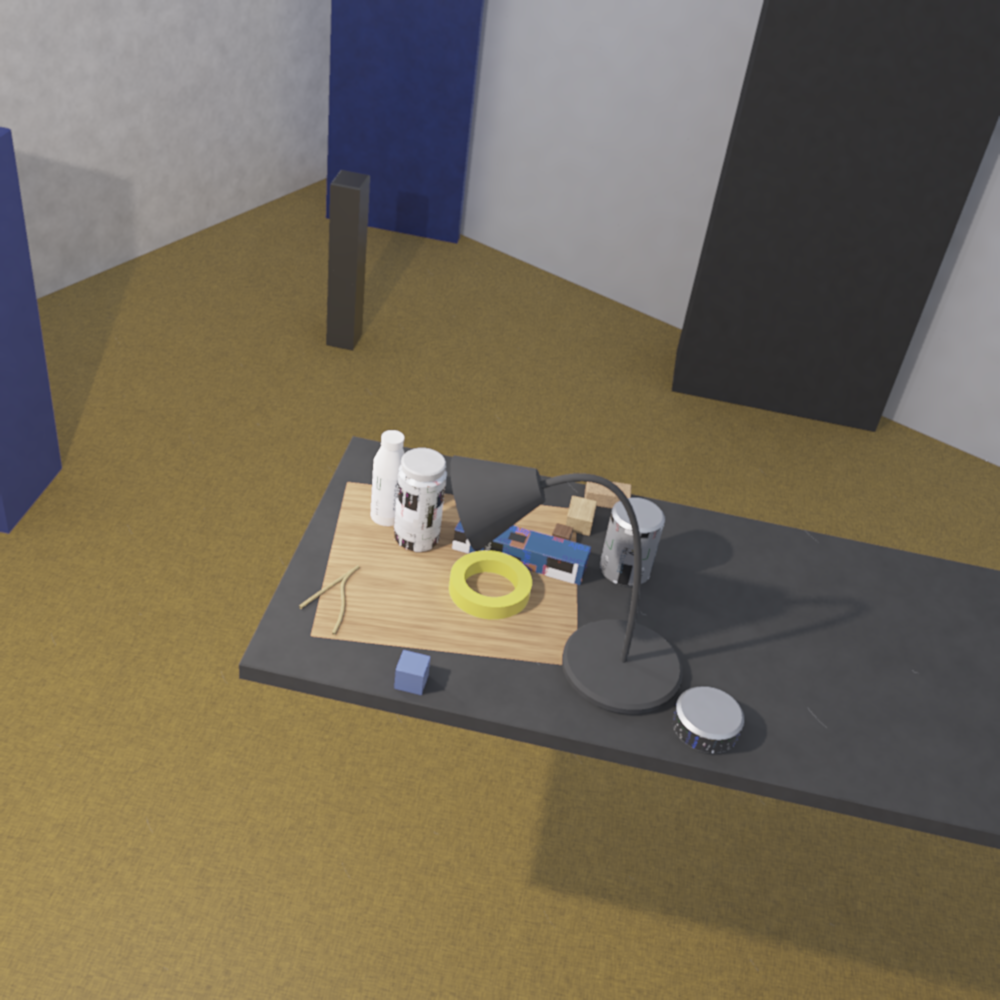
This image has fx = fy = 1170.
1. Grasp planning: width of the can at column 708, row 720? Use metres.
Edge to edge, the can at column 708, row 720 spans 0.08 m.
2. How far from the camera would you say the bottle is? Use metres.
Measured from the camera, the bottle is 1.66 m away.
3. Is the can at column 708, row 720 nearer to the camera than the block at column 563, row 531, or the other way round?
For the block at column 563, row 531 versus the can at column 708, row 720, closer to the camera is the can.
